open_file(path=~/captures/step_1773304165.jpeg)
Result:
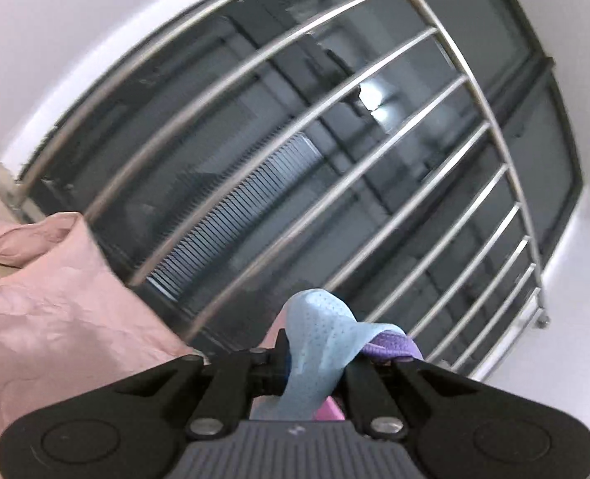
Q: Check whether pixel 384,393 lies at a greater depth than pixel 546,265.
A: No.
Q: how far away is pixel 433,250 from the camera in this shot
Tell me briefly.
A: Roughly 25.3 inches.
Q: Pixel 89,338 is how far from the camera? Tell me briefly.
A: Roughly 12.8 inches.
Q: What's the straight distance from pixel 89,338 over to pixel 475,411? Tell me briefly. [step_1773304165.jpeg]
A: Around 16.6 inches, point to point.
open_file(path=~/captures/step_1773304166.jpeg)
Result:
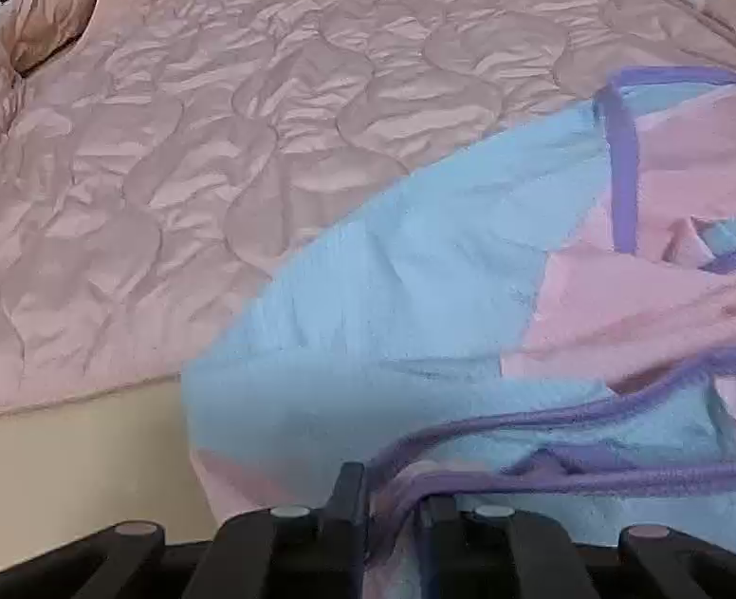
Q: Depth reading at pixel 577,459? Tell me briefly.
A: 6.4 inches.
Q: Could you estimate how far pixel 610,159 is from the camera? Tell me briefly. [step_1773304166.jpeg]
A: 10.9 inches or so.
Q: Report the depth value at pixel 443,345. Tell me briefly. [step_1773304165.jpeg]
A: 28.7 inches, roughly.
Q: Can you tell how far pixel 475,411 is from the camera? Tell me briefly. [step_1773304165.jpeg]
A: 2.2 inches, roughly.
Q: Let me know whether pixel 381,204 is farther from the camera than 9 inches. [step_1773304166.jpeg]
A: Yes.
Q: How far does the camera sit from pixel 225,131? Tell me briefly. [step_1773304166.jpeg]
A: Approximately 14.9 inches.
